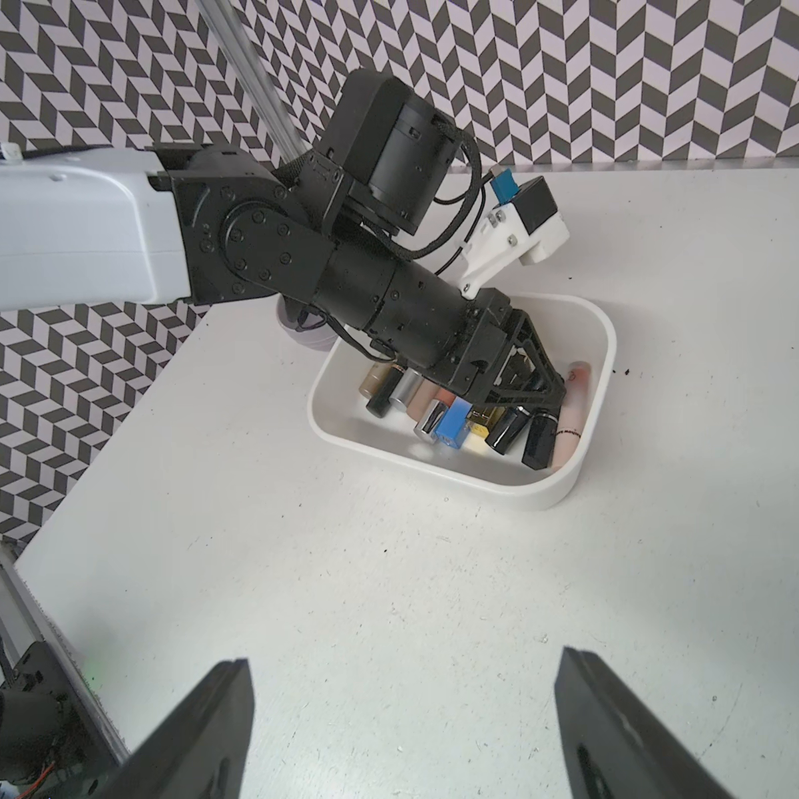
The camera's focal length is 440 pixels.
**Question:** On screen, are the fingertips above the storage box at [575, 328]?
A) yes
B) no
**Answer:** B

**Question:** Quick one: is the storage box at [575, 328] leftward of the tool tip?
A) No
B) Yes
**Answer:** A

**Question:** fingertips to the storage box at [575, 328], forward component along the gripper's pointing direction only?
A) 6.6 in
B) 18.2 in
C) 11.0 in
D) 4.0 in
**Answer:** C

